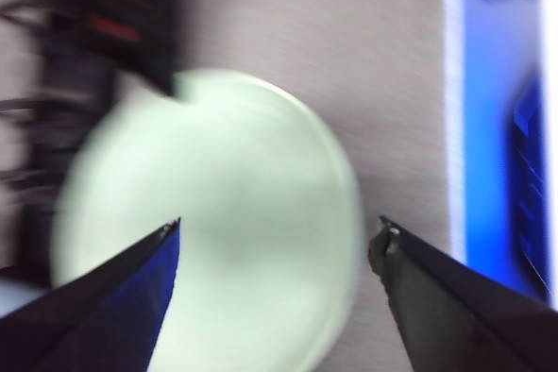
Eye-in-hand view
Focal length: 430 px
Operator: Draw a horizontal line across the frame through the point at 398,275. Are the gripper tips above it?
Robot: Yes.
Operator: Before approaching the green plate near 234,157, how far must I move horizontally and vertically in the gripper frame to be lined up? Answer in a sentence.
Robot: You'd move 33 mm left and 49 mm down.
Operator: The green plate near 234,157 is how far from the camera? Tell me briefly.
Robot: Roughly 322 mm.
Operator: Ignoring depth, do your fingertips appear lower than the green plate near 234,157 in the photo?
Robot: Yes.
